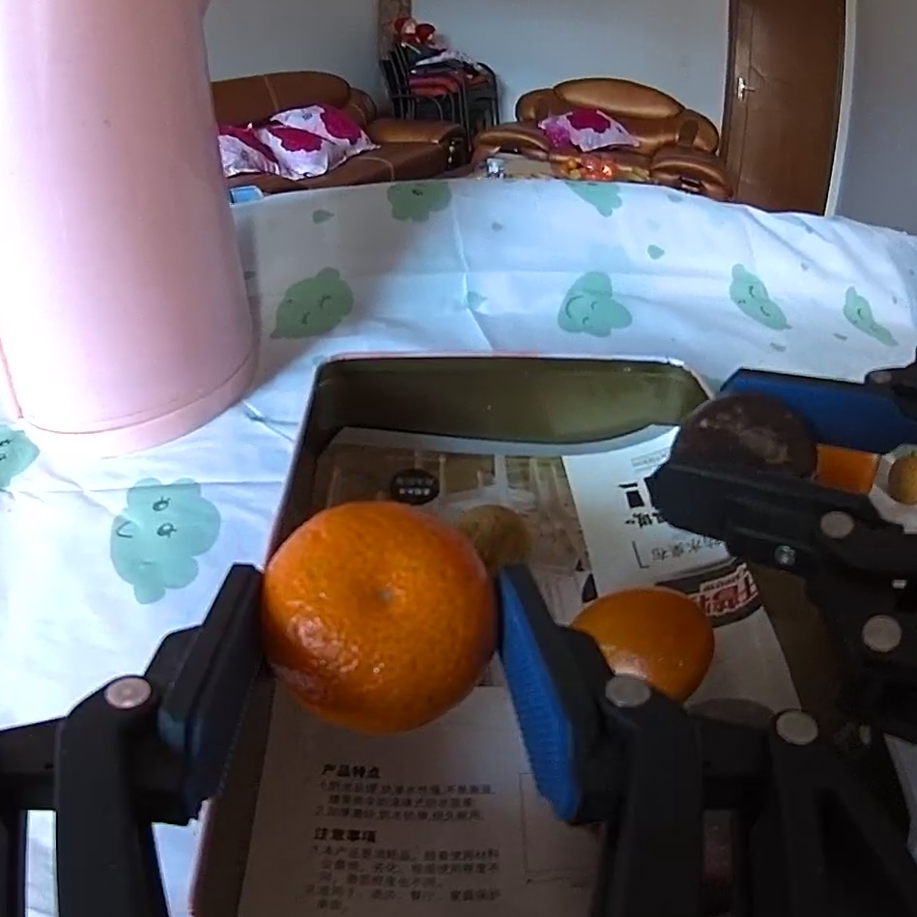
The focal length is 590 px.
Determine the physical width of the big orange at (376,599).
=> 4.2 centimetres
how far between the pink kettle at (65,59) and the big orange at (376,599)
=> 21.4 centimetres
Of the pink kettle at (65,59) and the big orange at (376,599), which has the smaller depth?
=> The big orange
